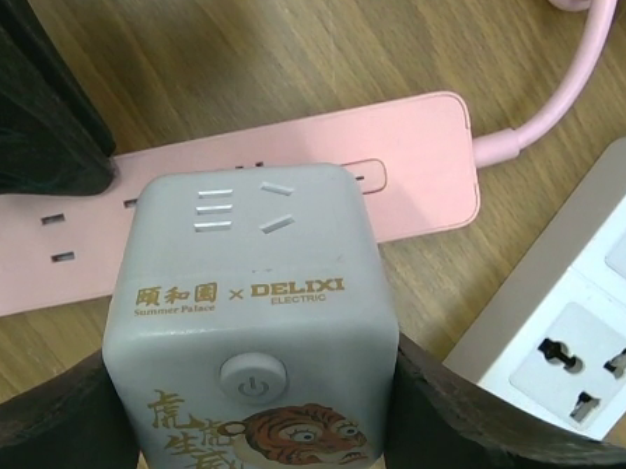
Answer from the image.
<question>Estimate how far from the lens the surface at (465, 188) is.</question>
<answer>17.9 cm</answer>
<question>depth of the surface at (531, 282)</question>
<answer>19.4 cm</answer>
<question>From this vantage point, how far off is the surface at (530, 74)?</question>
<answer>20.2 cm</answer>
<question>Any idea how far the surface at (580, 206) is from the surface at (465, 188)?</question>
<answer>4.8 cm</answer>
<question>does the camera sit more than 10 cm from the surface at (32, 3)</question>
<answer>yep</answer>
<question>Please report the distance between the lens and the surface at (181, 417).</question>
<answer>10.9 cm</answer>
